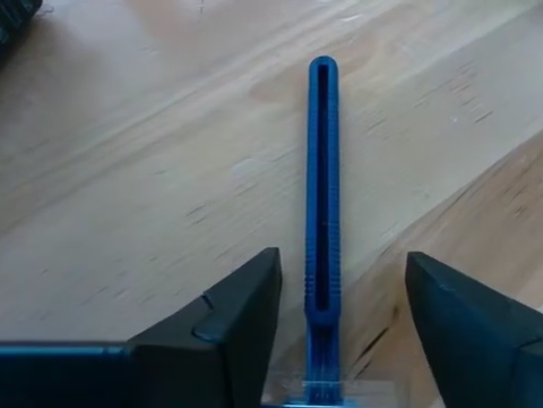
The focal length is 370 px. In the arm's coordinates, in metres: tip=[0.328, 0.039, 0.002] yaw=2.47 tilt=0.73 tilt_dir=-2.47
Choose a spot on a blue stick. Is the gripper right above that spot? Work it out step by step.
Blue stick: at (322, 193)
Where the gripper would land: (341, 271)
Offset right in the image: about -0.008 m
Offset up in the image: about 0.019 m
Image right, in the arm's axes = (cos(yaw), sin(yaw)) = (cos(2.47), sin(2.47)) = (-0.783, 0.622)
Image up, in the arm's axes = (-sin(yaw), cos(yaw)) = (-0.622, -0.783)
Move = offset right * image right + offset up * image up = -0.008 * (-0.783, 0.622) + 0.019 * (-0.622, -0.783) = (-0.006, -0.020) m
Goal = tip + move = (0.328, 0.039) + (-0.006, -0.020) = (0.322, 0.019) m
Length of the move = sqrt((-0.006)^2 + (-0.020)^2) = 0.021 m
Lined up (within 0.02 m)? 0.021 >= 0.02, so no
